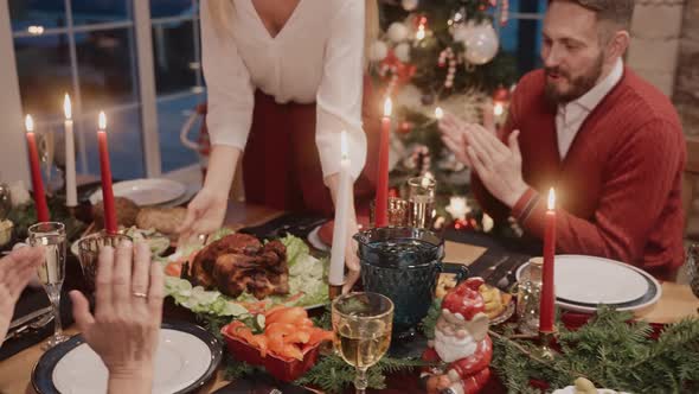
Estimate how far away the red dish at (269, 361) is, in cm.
106.7
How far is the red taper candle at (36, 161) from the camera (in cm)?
143.3
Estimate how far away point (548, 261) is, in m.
1.046
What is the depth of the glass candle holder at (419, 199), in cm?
141.9
